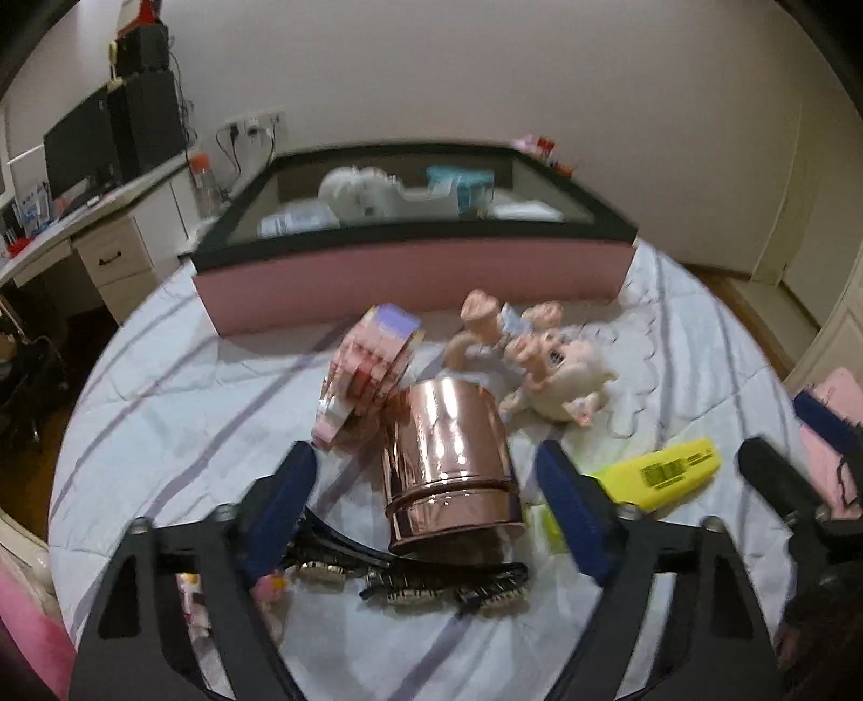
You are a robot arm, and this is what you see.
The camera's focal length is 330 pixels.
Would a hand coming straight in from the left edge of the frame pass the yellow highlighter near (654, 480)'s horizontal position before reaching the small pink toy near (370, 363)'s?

no

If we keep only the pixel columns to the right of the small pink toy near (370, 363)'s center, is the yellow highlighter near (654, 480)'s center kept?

yes

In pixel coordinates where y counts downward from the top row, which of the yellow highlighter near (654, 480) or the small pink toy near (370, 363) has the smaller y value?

the small pink toy

